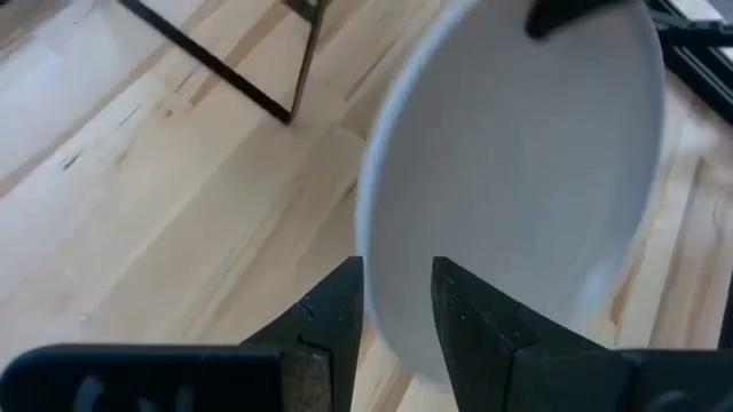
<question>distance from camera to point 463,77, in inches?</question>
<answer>Approximately 5.6 inches.</answer>
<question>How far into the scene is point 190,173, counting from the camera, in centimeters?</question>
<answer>27.9 centimeters from the camera.</answer>
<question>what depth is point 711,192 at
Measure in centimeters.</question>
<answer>I'd estimate 47.9 centimeters.</answer>
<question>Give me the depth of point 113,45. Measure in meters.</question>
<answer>It's 0.280 meters away.</answer>
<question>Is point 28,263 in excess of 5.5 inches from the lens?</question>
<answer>Yes.</answer>
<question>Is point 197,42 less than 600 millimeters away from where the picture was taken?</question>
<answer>Yes.</answer>
